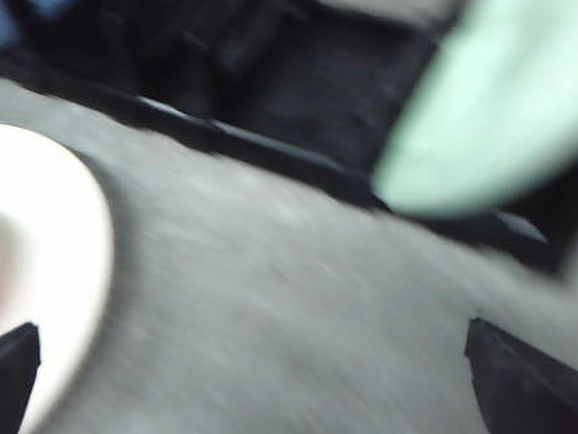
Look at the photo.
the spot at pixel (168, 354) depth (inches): 10.1
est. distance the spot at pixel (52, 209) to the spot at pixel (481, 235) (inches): 8.4
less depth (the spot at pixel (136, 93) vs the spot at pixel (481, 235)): spot at pixel (481, 235)
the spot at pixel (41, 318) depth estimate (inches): 10.3
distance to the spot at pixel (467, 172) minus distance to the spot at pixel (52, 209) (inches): -5.3
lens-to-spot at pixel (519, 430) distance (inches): 3.9
